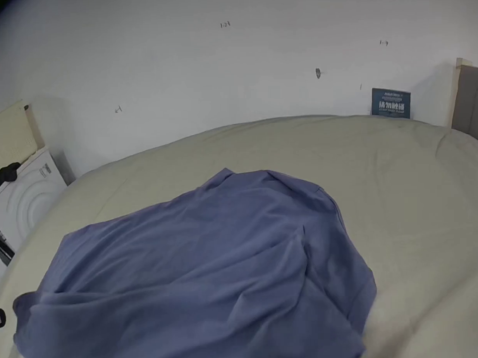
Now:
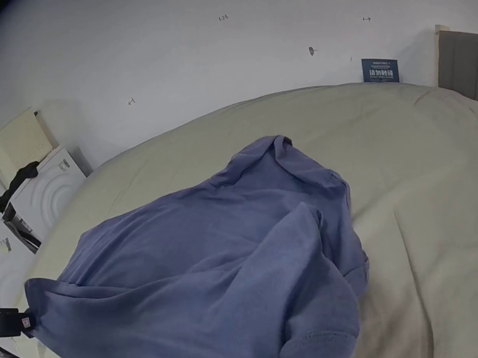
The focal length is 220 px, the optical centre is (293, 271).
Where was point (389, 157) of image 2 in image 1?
[414, 255]
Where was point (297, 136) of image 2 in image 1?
hidden
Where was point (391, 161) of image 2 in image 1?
[417, 261]
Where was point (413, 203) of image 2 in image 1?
[441, 350]
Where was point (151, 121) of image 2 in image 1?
[137, 135]
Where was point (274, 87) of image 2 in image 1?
[273, 110]
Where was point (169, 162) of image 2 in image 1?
[137, 202]
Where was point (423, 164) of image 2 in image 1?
[456, 268]
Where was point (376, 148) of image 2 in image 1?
[397, 234]
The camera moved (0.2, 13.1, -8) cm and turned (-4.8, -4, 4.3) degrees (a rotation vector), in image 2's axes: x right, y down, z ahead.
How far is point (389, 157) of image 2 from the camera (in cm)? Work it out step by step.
Same point in image 1: (414, 255)
Lens distortion: too large to triangulate
Depth ≈ 29.6 cm
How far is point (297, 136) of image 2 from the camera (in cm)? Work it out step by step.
Same point in image 1: hidden, so can't triangulate
Depth ≈ 39.3 cm
